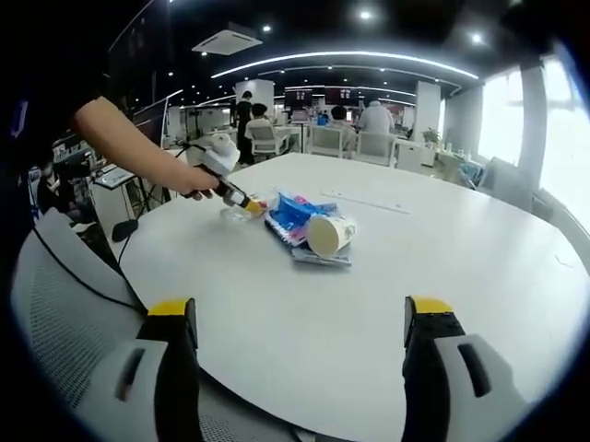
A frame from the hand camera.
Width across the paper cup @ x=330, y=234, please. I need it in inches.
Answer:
3.2
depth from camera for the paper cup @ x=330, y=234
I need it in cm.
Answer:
31.7
